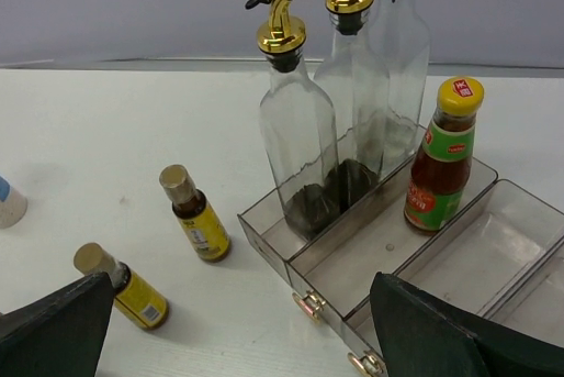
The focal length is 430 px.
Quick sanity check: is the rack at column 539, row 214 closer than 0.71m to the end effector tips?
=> yep
